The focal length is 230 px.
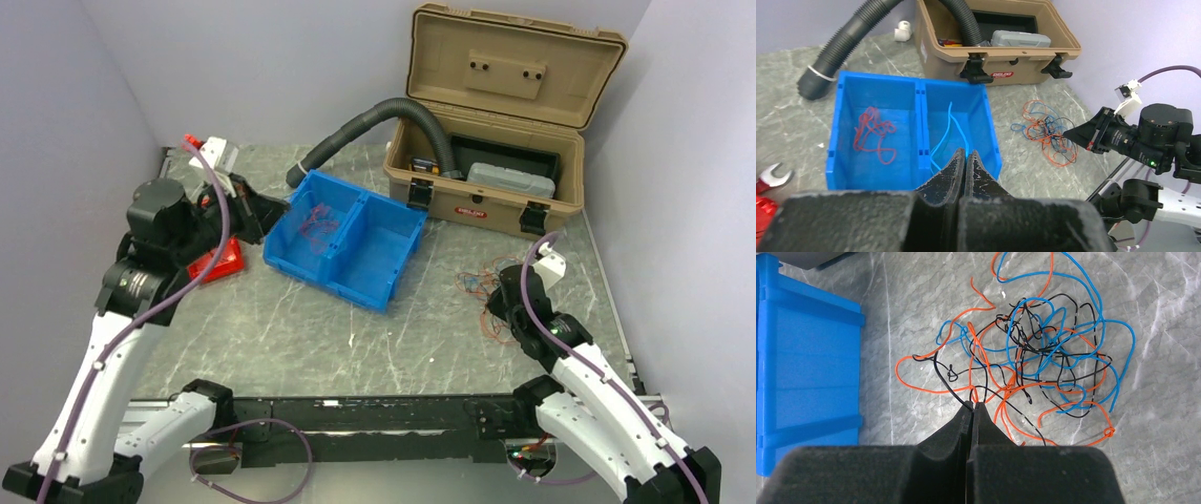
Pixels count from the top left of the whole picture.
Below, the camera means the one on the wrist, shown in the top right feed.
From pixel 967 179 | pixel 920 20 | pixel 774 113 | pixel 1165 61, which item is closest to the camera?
pixel 967 179

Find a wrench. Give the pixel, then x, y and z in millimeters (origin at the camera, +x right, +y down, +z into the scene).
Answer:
(769, 176), at (-375, 87, 402)

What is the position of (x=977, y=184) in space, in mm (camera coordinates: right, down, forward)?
(0, 22, 87)

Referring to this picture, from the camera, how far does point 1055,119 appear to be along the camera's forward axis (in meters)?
0.730

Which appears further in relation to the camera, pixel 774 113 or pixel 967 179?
pixel 774 113

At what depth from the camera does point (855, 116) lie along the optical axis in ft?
1.654

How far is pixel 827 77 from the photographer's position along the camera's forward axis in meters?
0.473

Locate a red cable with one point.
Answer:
[869,126]

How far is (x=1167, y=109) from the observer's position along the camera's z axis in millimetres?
377

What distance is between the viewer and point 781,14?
1.571ft

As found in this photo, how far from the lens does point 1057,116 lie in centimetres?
74.1

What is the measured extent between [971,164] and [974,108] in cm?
45.9

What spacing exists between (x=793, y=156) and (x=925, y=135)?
0.264m

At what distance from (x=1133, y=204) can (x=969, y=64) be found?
48.6 cm

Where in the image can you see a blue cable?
[947,128]

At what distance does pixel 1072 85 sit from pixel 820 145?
824mm

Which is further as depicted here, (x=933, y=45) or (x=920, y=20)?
(x=920, y=20)

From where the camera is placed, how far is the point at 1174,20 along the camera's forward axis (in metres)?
0.580

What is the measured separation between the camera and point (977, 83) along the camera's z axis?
495 millimetres

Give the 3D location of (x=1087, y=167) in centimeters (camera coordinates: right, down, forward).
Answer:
(32.8, 12.1, 67.8)
